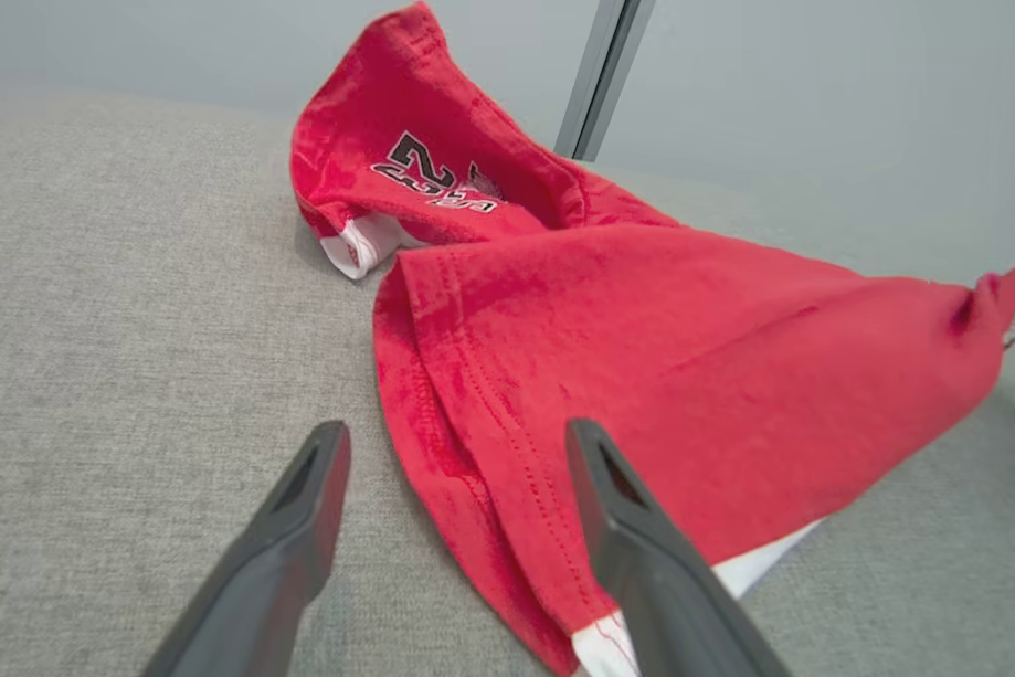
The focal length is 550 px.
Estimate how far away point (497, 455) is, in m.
0.15
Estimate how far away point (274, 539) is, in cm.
7.8
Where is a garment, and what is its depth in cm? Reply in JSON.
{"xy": [767, 369], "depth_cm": 17.9}
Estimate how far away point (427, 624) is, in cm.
13.5
